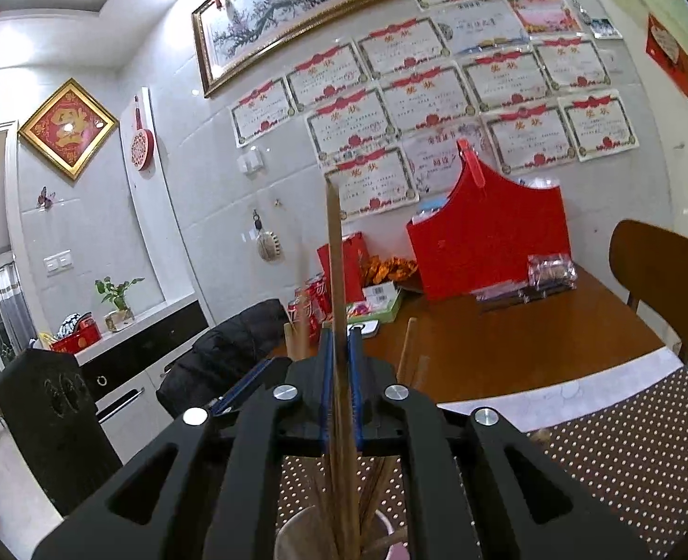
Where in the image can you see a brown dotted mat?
(621, 452)

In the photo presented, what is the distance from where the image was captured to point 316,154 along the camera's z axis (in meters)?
0.893

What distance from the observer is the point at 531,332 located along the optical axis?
42.1 cm

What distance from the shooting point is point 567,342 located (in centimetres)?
34.6

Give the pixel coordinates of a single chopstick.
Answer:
(335, 264)

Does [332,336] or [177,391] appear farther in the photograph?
[177,391]

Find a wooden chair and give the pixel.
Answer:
(659, 264)

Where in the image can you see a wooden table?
(527,340)

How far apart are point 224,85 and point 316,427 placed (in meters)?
1.266

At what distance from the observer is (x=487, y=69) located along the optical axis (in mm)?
607

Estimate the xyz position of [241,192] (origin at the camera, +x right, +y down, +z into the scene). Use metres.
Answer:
(-0.400, -0.338, 1.044)

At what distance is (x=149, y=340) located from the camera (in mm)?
1015

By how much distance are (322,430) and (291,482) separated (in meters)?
0.317

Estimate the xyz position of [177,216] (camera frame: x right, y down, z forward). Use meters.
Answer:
(-0.811, -0.300, 1.221)

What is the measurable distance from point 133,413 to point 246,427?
1.237 m

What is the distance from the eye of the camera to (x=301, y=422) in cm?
7.2

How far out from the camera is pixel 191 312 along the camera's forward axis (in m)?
1.247

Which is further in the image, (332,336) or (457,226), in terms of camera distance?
(457,226)

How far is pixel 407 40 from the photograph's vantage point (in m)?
0.652

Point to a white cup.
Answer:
(293, 556)

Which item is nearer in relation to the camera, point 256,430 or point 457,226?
point 256,430

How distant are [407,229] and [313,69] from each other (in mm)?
642
